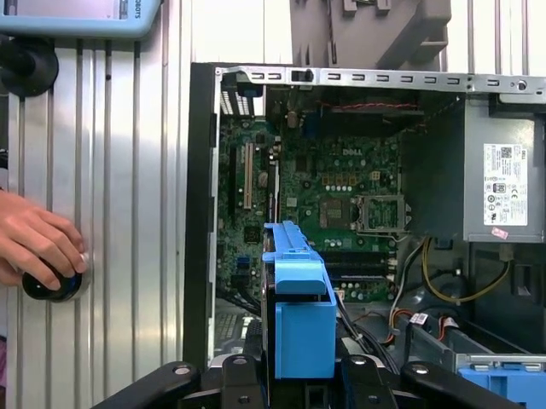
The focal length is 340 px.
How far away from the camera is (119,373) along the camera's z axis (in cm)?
46.5

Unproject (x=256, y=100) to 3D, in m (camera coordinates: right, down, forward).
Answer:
(-0.017, -0.125, 0.388)

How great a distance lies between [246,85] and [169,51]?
233 mm

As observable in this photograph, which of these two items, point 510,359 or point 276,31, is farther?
point 276,31

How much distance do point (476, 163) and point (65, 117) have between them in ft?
1.690

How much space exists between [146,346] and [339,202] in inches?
13.06

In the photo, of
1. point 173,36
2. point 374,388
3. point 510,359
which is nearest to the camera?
point 374,388

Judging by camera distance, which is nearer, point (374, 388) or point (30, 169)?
point (374, 388)

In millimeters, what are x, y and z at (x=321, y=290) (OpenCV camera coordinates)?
(17, 27, 112)

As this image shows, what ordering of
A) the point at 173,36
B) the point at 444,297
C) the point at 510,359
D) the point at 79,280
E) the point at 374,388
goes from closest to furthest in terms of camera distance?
the point at 374,388, the point at 510,359, the point at 444,297, the point at 79,280, the point at 173,36

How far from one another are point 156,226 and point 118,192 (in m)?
0.071

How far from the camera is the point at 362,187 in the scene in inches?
17.98

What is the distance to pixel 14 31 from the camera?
449mm

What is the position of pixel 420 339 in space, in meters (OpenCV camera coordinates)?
(0.168, 0.148, 0.378)

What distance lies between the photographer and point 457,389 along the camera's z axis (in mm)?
98

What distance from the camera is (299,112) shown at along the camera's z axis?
419 millimetres

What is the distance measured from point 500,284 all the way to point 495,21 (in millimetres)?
377

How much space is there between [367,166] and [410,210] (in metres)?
0.081

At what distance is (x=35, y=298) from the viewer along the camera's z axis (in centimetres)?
41.8

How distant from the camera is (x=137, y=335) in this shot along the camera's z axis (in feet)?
1.535

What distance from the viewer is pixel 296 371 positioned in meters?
0.114

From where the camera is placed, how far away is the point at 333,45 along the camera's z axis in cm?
45.0

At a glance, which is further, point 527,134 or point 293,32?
point 293,32
